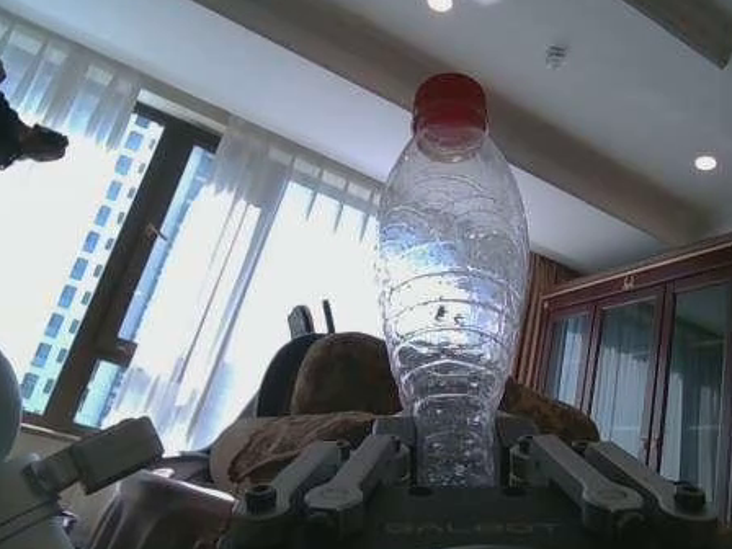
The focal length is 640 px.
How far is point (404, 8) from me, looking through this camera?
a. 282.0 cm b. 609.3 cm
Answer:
a
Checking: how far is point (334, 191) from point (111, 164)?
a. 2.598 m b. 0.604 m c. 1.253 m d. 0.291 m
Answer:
c
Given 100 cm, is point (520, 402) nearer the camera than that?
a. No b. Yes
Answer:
a
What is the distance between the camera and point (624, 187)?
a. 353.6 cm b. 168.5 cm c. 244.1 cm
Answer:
a
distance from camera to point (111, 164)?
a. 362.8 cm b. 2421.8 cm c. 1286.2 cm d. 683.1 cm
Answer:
a
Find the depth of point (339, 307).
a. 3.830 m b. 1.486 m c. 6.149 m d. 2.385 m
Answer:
a
